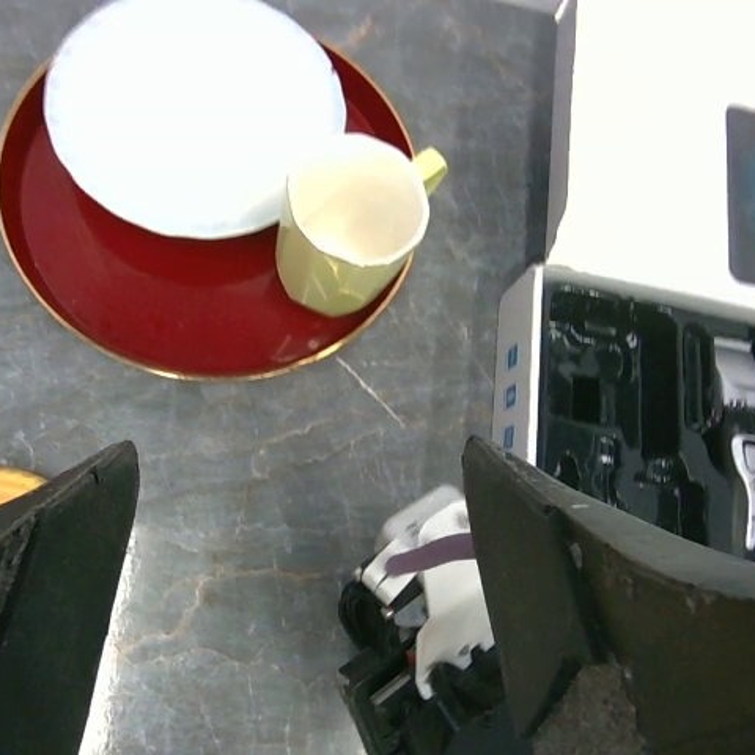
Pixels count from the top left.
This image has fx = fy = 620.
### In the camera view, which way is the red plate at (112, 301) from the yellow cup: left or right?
Left.

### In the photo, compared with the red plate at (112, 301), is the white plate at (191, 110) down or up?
Up.

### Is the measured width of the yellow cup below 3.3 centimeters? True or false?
False.

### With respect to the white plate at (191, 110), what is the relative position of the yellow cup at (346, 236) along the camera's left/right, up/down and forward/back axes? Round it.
11 centimeters right; 10 centimeters down; 5 centimeters back.

